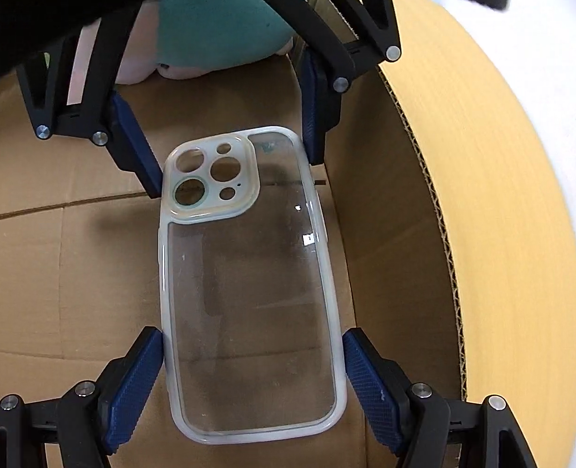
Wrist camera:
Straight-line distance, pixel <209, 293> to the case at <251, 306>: 2.1 cm.
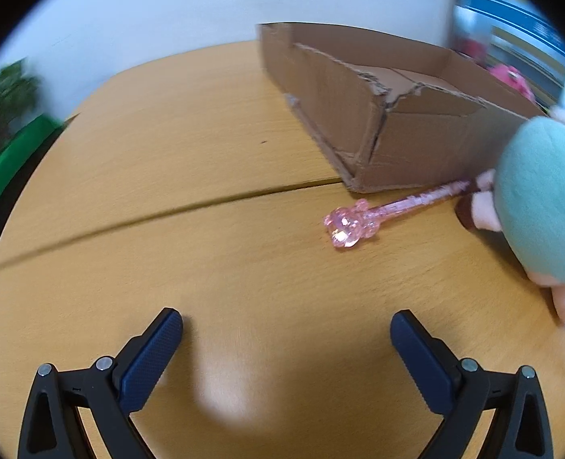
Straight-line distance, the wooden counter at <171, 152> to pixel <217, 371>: 19.1 cm.
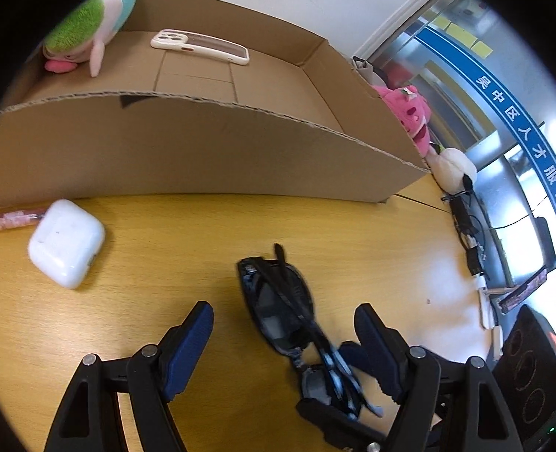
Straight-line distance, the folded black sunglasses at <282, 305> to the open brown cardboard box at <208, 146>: 9.5 cm.
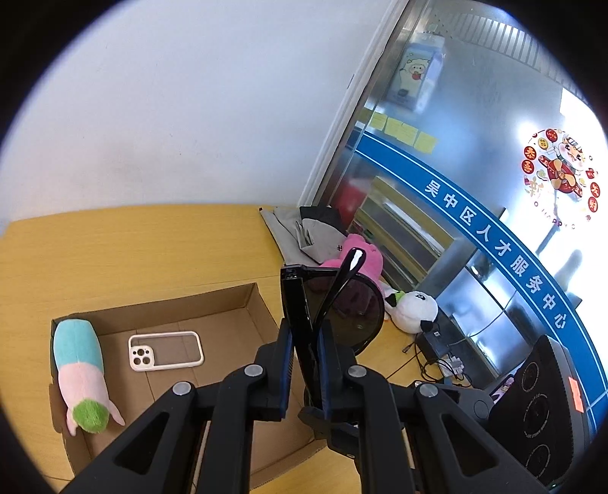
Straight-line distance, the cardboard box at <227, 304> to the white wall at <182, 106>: 60.0 cm.
